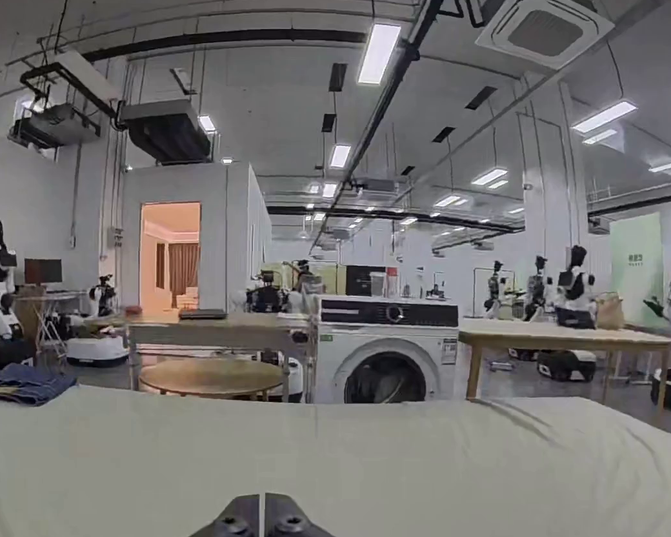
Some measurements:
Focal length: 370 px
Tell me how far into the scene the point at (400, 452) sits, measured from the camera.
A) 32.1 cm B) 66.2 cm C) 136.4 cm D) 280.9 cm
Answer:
B
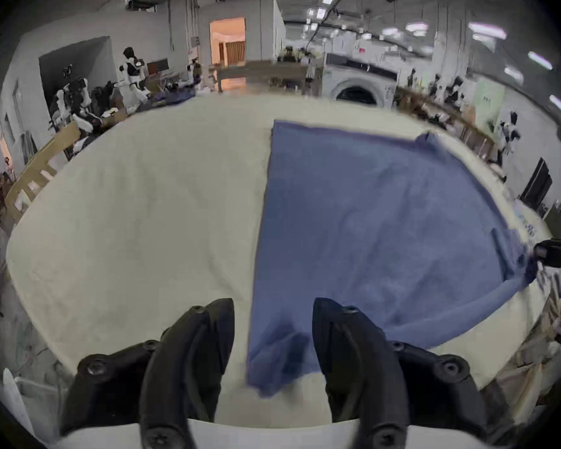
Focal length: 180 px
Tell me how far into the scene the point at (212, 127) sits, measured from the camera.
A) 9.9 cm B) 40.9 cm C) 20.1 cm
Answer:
B
